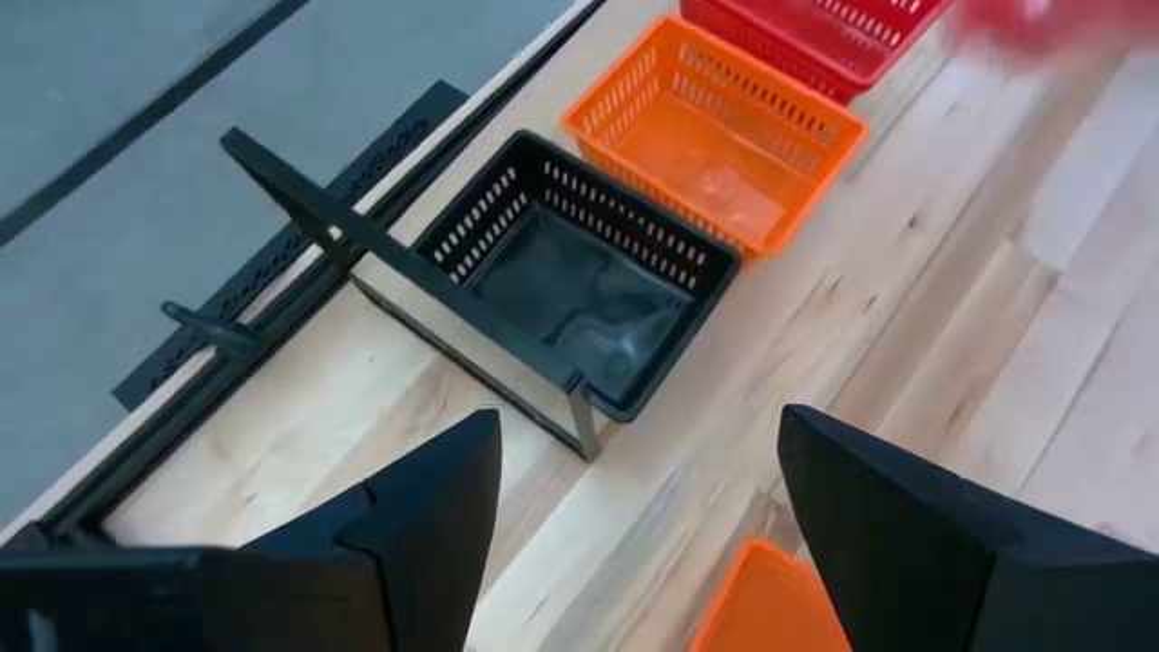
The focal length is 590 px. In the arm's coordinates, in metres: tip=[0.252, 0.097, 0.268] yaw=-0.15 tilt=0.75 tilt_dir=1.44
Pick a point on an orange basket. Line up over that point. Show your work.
Orange basket: pixel (694, 124)
Where the gripper would land: (610, 537)
Error right in the image ≈ 0.064 m
Error up in the image ≈ 0.280 m
Image right, in the arm's axes = (cos(yaw), sin(yaw)) = (cos(-0.15), sin(-0.15)) = (0.989, -0.149)
Image up, in the arm's axes = (-sin(yaw), cos(yaw)) = (0.149, 0.989)
Move = error right × image right + error up × image up = 0.064 × (0.989, -0.149) + 0.280 × (0.149, 0.989) = (0.105, 0.267) m
New position = tip + move = (0.252, 0.097) + (0.105, 0.267) = (0.357, 0.364) m
Length of the move = √(0.105² + 0.267²) = 0.287 m
Lined up before the move (within 0.02 m)? 0.287 ≥ 0.02, so no
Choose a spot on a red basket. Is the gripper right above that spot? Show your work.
Red basket: pixel (835, 42)
Where the gripper would land: (610, 537)
Error right in the image ≈ 0.174 m
Error up in the image ≈ 0.347 m
Image right, in the arm's axes = (cos(yaw), sin(yaw)) = (cos(-0.15), sin(-0.15)) = (0.989, -0.149)
Image up, in the arm's axes = (-sin(yaw), cos(yaw)) = (0.149, 0.989)
Move = error right × image right + error up × image up = 0.174 × (0.989, -0.149) + 0.347 × (0.149, 0.989) = (0.224, 0.317) m
New position = tip + move = (0.252, 0.097) + (0.224, 0.317) = (0.476, 0.414) m
Length of the move = √(0.224² + 0.317²) = 0.388 m
Lined up (within 0.02 m)? 0.388 ≥ 0.02, so no
